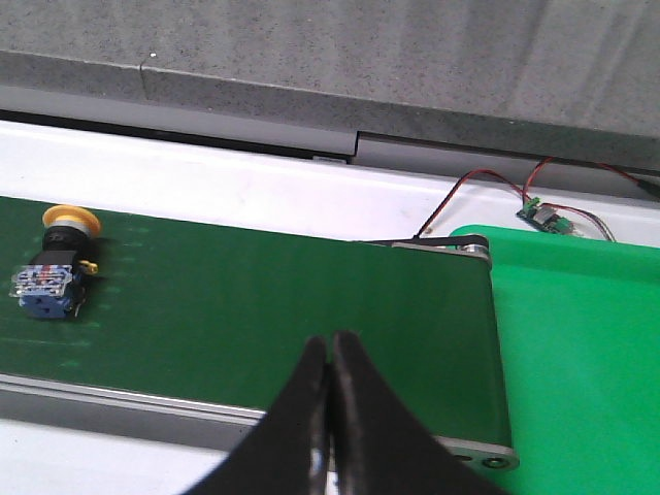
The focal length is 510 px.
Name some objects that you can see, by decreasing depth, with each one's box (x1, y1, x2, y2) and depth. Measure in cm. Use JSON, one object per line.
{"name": "small green circuit board", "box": [517, 197, 574, 235], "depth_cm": 52.3}
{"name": "dark green board", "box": [455, 226, 660, 495], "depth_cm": 44.4}
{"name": "dark green board", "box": [0, 198, 509, 446], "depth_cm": 34.6}

